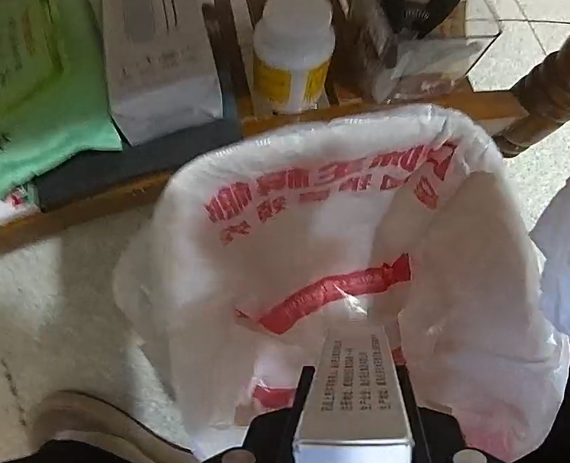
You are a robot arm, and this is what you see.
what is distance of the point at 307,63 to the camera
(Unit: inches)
9.4 in
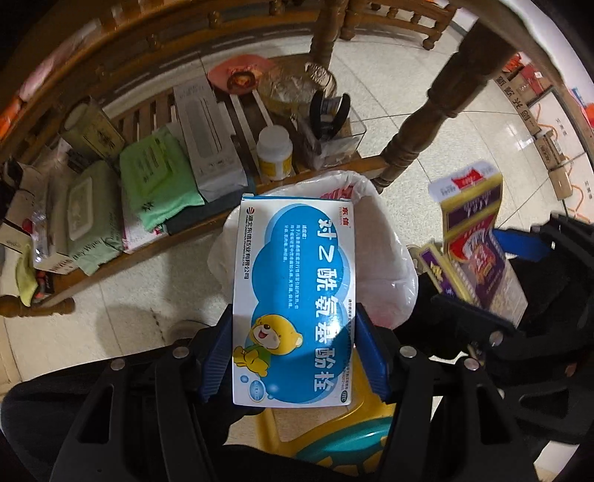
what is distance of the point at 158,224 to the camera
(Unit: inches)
11.8 in
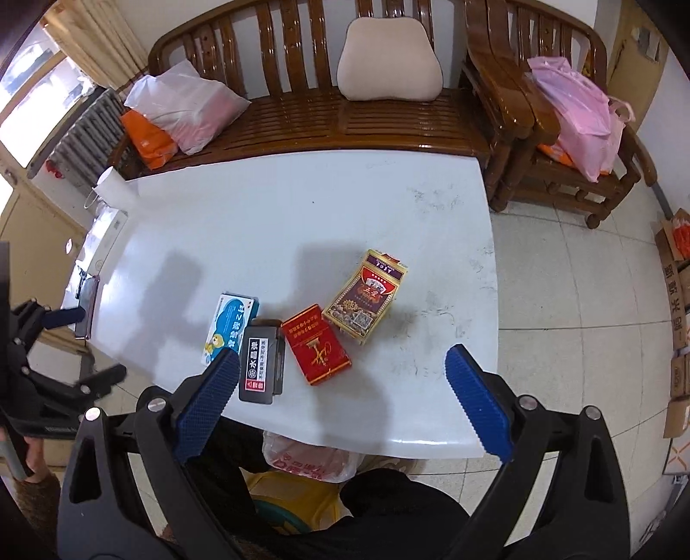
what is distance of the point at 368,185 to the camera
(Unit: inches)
16.7 in
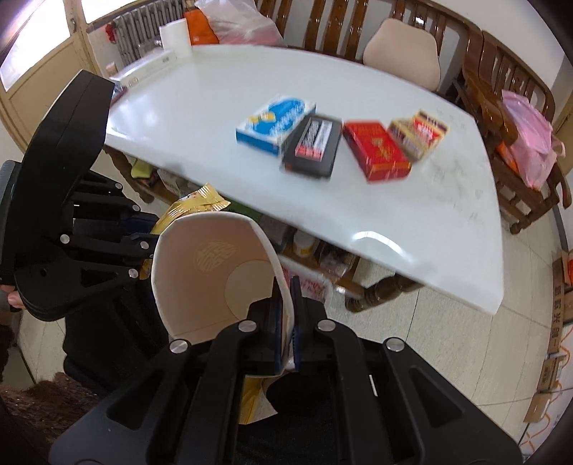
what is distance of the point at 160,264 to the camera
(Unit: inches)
3.9 in
